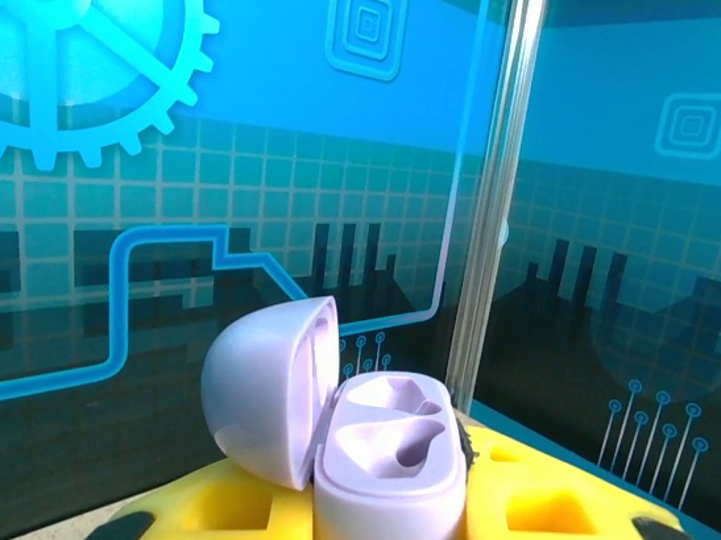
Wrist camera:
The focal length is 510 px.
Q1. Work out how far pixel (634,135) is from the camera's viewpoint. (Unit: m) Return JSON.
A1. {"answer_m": 0.66}

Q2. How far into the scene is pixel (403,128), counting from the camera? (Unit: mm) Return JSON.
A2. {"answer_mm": 684}

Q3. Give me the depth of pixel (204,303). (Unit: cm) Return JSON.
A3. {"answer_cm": 56}

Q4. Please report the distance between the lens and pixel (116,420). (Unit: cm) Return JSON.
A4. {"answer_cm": 53}

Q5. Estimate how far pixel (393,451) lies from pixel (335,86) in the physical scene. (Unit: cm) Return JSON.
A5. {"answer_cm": 58}

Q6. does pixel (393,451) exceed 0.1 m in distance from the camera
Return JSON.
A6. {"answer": false}

